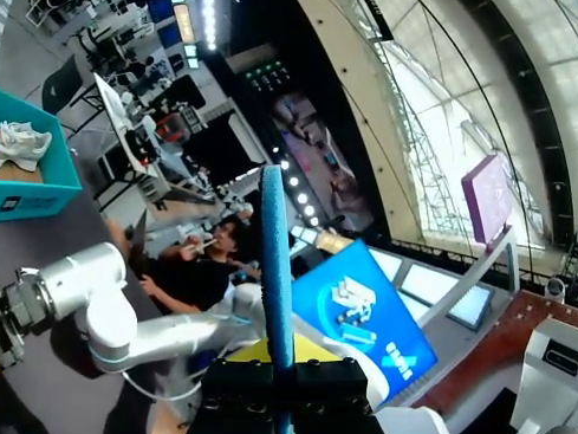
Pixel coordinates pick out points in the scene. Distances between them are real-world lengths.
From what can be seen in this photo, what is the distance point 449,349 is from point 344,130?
5.47 meters

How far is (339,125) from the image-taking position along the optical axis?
6.01m

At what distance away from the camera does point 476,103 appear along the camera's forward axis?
3519 millimetres

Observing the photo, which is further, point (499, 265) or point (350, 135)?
point (350, 135)

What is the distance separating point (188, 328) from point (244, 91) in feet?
21.12

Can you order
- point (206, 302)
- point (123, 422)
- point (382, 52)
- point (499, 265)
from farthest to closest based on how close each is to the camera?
point (382, 52), point (499, 265), point (206, 302), point (123, 422)

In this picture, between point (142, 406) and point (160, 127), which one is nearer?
point (142, 406)

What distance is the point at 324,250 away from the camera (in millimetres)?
6235

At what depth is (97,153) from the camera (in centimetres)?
250.1

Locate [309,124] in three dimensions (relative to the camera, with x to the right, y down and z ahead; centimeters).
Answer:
(52.1, -241.2, 621.3)

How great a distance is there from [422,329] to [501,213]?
1267 mm

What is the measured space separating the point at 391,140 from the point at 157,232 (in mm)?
5417

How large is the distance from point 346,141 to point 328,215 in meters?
2.02

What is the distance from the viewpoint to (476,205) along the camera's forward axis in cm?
154.9

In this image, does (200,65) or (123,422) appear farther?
(200,65)

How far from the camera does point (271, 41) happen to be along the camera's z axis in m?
5.55

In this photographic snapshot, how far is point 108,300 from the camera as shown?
34.4cm

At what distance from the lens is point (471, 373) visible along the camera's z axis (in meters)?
1.41

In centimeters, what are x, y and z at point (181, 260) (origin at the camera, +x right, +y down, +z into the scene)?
(-64.7, 25.4, 138.9)

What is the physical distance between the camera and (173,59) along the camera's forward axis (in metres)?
5.12

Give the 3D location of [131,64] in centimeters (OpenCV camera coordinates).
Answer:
(-310.8, -315.8, 359.5)

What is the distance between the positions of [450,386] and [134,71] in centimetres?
670.3

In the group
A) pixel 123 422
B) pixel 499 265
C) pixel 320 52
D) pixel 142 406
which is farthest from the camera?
pixel 320 52
